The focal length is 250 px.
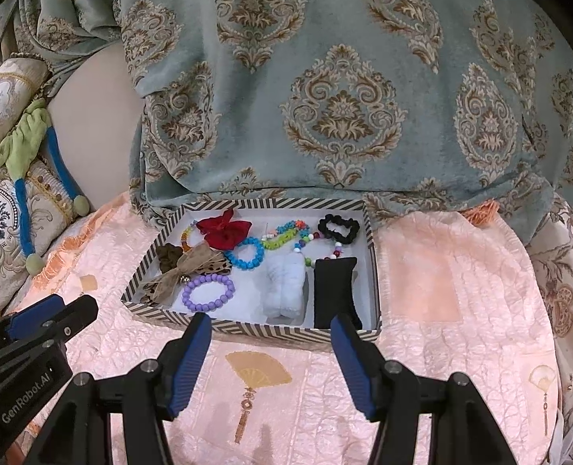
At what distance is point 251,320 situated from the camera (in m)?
0.27

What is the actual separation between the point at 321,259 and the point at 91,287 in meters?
0.41

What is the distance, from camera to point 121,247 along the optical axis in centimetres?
41.4

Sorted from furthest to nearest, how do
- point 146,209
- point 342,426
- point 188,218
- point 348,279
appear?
point 146,209 > point 188,218 > point 348,279 > point 342,426

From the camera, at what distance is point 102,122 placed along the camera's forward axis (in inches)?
18.99

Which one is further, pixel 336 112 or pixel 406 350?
pixel 336 112

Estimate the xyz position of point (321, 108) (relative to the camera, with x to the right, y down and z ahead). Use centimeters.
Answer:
(6.3, -21.3, 38.1)

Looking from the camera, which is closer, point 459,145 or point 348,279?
point 348,279

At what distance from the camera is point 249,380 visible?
0.21 m

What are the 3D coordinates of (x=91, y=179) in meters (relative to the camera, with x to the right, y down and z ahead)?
(-0.627, -0.190, 0.599)

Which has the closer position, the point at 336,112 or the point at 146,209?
the point at 336,112

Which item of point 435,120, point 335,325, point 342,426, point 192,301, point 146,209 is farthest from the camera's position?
point 146,209

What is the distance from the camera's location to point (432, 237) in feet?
1.10

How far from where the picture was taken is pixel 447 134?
33.5 centimetres

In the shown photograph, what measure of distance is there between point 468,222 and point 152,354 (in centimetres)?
48.1

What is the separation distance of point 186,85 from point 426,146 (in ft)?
1.49

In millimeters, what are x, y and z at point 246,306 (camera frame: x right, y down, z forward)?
(-49, 91, 290)

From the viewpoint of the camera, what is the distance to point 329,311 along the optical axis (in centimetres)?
24.5

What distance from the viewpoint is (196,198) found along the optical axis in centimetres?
46.6

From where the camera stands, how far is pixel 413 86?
0.31 m

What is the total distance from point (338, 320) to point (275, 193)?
34.4cm

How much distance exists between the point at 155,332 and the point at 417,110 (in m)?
0.52

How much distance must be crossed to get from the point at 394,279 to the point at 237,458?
0.905 feet
